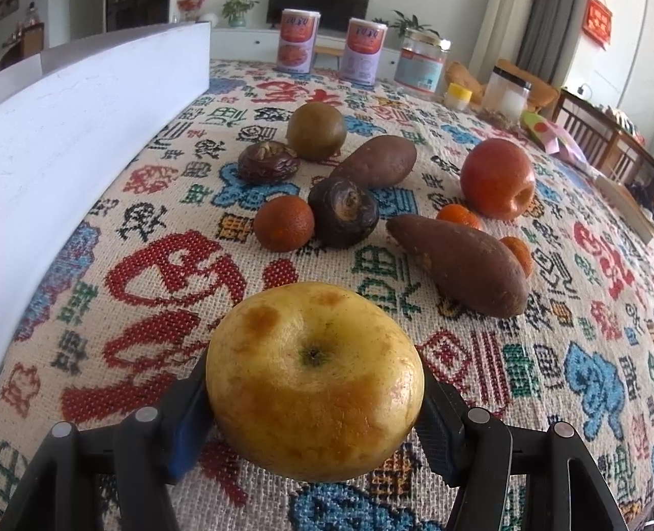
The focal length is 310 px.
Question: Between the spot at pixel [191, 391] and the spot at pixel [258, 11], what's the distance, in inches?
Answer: 123.5 inches

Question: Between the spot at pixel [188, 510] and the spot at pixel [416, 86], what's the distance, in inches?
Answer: 23.9 inches

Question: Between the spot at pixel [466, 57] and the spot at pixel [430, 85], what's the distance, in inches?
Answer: 107.1 inches

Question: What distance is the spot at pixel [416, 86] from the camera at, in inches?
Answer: 18.8 inches

